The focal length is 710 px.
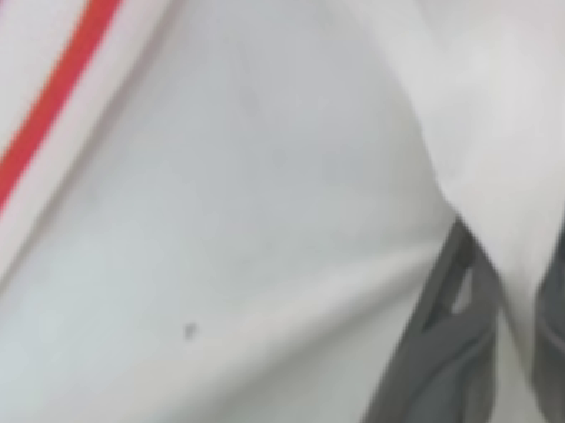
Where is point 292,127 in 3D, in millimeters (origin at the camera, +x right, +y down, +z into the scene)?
(1, -11, 99)

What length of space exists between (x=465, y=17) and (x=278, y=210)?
36mm

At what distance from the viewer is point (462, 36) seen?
9.0cm

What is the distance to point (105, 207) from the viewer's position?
4.18 inches

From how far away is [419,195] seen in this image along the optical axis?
0.096 metres

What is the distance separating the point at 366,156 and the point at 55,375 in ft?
0.164

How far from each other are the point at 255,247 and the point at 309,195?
0.010 metres

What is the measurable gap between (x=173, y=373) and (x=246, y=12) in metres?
0.049

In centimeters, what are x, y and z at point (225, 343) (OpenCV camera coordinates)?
(-0.7, 1.7, 10.4)

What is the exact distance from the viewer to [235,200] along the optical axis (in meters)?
0.102

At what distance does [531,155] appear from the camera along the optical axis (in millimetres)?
87

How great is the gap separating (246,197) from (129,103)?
0.79 inches

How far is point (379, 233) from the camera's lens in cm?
9.8

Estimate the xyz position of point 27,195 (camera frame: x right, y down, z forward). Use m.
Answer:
(-0.032, -0.003, 0.107)

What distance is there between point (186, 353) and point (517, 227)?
0.047 m

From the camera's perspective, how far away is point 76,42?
10.2 cm

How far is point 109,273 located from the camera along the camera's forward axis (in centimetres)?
10.7

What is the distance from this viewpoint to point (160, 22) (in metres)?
0.101
